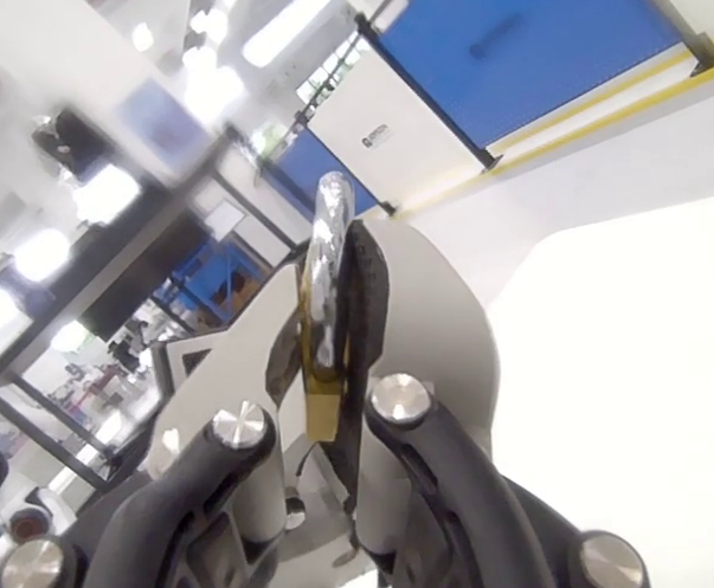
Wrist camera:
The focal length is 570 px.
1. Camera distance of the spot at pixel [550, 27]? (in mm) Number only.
2533
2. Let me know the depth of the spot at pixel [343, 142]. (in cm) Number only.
416.0
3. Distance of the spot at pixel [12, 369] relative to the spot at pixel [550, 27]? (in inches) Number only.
98.2
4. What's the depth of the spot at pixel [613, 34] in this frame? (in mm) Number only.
2418
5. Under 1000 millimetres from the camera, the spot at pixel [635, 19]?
nope
